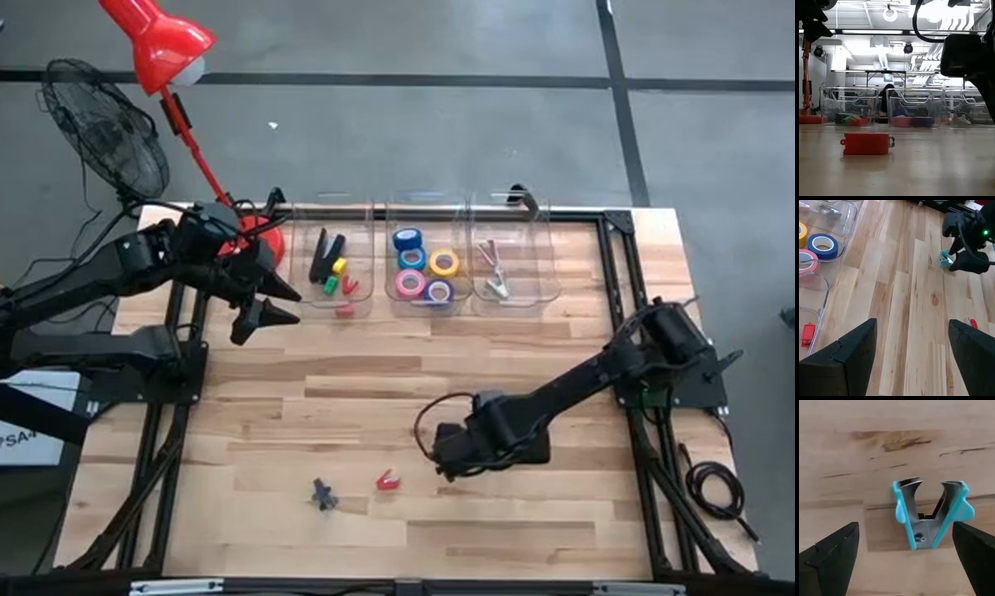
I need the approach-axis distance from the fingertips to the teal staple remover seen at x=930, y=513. 2.8 cm.
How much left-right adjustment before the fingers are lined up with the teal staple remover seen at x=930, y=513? 2.0 cm to the right.
